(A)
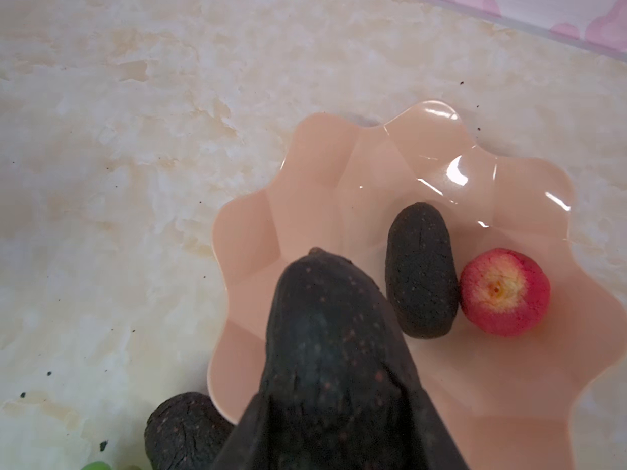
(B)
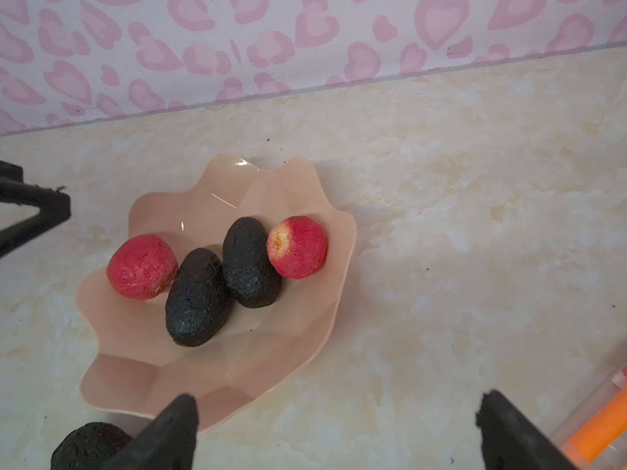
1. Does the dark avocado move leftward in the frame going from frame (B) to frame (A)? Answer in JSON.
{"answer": "no"}
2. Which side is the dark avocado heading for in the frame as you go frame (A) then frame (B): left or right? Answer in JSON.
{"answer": "left"}
